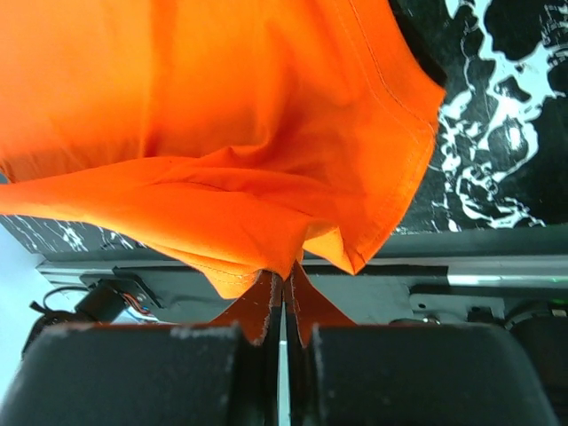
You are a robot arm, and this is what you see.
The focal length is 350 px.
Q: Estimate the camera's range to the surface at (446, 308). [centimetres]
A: 27.8 cm
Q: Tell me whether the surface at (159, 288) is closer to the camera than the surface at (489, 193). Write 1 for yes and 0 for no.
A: 0
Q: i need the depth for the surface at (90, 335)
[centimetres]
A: 3.4 cm
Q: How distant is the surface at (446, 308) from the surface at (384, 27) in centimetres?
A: 21.3 cm
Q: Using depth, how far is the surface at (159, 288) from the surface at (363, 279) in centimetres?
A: 34.6 cm
